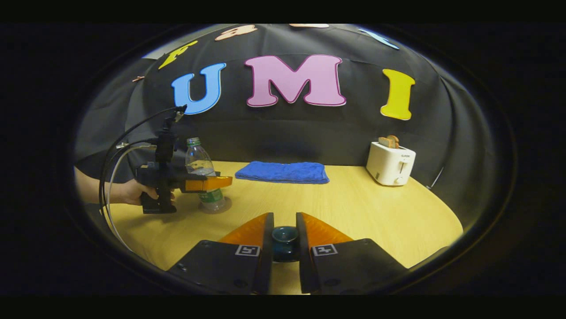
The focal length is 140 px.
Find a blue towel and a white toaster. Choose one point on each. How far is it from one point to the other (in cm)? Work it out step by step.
Blue towel: at (303, 173), depth ≈ 49.5 cm
White toaster: at (390, 161), depth ≈ 32.6 cm
Difference in the image plane ≈ 28.1 cm
Depth difference = 49.5 - 32.6 = 16.9 cm
Straight-line distance = √(difference in the image plane² + depth difference²) = √(28.1² + 16.9²) = 32.8 cm
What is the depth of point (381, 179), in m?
0.373
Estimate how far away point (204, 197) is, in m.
0.283
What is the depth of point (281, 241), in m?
0.096
